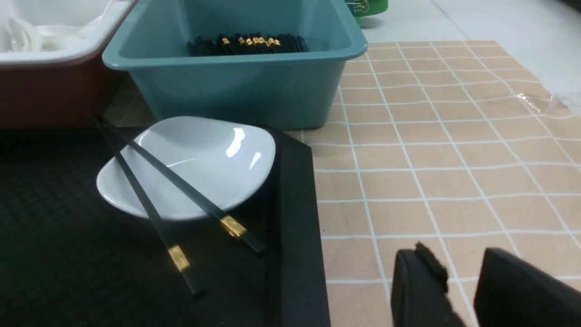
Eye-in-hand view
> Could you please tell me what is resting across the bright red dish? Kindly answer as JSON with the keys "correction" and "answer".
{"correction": "The dish is white, not bright red.", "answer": "Two dark sticks with gold-coloured bands"}
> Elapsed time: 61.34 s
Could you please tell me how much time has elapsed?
61.34 s
> Pixel (321, 93) further away than pixel (66, 218)? Return a boolean.
True
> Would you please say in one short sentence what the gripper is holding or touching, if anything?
The gripper does not appear to be holding or touching anything.
> What's the camera's distance to the plate at (204, 155)? Use centimeters. A rough figure will do. Digits only.
37
> how far is the plate at (204, 155) from pixel (138, 146) in real life
Use centimeters. A rough figure will do. Digits only.
5
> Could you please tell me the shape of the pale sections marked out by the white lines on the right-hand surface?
Roughly rectangular
> distance camera pixel (230, 62)
Use centimeters. A rough figure will do. Digits only.
33
